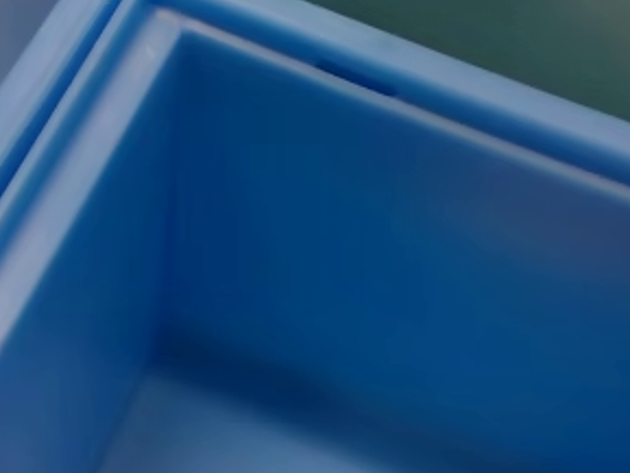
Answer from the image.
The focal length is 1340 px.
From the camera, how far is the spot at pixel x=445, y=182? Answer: 0.247 m
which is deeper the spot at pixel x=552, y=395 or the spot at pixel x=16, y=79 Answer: the spot at pixel x=552, y=395
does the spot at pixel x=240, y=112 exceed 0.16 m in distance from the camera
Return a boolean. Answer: true
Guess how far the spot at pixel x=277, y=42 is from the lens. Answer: 0.236 m
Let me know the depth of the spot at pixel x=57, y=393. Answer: 0.251 m
